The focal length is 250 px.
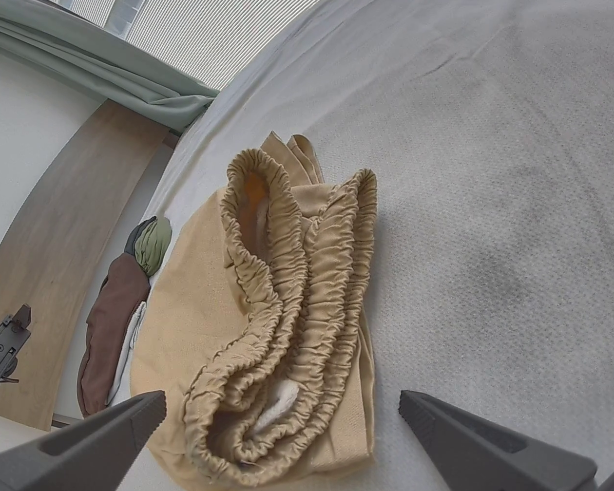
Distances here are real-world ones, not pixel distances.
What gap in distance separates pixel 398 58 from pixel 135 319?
511 mm

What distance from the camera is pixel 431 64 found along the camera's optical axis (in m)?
0.15

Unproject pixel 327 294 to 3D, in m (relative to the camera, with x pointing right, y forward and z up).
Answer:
(0.008, 0.103, -0.020)

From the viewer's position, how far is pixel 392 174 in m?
0.14

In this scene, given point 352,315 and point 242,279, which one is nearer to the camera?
point 352,315

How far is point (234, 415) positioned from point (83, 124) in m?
1.47

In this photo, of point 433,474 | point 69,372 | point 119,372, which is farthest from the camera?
point 69,372

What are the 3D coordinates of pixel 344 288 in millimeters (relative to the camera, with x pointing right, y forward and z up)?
(15, 101, -17)

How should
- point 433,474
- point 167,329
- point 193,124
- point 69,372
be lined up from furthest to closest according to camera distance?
point 193,124 → point 69,372 → point 167,329 → point 433,474

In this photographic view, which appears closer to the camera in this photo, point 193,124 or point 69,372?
point 69,372

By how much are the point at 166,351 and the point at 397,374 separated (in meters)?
0.15

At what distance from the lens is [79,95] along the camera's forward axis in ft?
2.92

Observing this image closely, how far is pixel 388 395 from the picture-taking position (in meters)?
0.09

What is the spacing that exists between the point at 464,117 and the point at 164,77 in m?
1.35

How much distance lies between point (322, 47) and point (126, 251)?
0.58m

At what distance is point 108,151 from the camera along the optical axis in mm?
942

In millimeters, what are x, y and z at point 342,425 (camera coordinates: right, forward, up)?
(14, 79, -65)

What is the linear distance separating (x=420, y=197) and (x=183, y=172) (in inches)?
23.29

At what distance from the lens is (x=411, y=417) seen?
0.07 metres

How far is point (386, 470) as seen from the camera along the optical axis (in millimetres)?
69

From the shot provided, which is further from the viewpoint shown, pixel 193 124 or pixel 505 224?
pixel 193 124

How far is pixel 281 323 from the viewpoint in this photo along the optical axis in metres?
0.10

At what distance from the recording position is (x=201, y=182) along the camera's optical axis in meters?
0.43
